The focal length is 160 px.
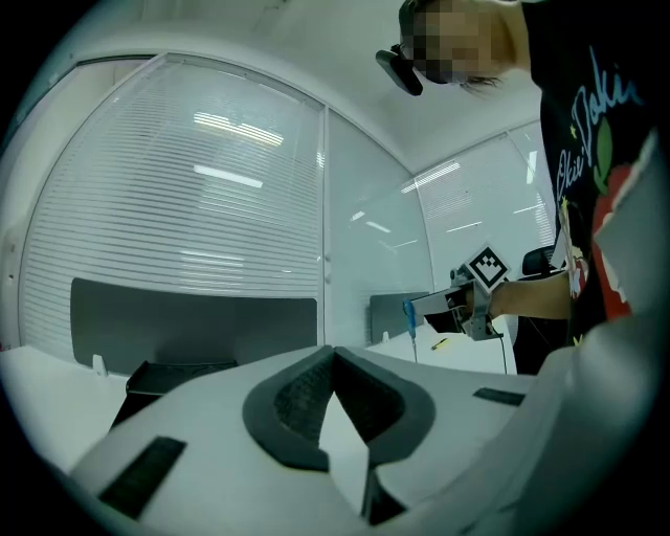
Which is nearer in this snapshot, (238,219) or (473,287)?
(473,287)

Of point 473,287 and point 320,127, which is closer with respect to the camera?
point 473,287

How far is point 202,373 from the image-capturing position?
0.856 feet

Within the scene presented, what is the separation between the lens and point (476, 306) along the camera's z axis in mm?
196

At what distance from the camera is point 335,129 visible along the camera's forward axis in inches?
35.31

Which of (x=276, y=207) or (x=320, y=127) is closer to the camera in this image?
(x=276, y=207)

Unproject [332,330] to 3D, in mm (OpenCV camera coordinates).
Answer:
(-5, 266, 616)

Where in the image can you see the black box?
(173, 374)

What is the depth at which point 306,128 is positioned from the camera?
0.750 meters

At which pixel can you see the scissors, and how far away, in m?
[409, 314], 0.261 m

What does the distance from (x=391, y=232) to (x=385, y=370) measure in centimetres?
105.9

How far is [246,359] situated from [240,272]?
0.267m

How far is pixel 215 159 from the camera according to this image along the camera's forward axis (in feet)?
1.461

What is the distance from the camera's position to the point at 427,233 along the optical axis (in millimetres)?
1472

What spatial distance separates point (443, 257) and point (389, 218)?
2.478ft

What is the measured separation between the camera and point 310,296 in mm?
595

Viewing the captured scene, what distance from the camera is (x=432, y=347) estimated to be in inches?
23.09

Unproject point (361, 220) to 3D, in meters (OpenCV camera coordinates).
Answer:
(0.156, -0.250, 0.852)

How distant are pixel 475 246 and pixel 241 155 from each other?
5.725 feet
